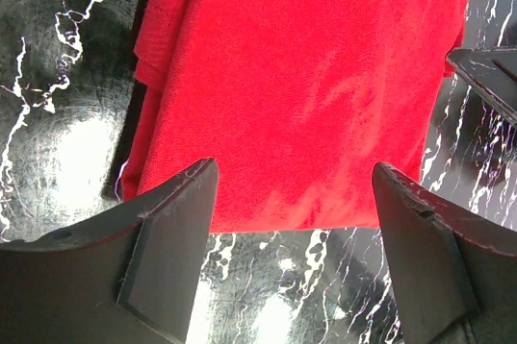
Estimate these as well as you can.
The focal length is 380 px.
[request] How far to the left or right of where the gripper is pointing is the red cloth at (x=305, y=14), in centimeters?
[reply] 0.4cm to the right
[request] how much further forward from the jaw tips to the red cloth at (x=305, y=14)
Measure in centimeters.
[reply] About 9.6cm
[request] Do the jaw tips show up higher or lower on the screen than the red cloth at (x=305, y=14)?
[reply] Lower
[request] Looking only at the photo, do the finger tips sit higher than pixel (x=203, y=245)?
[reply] Yes
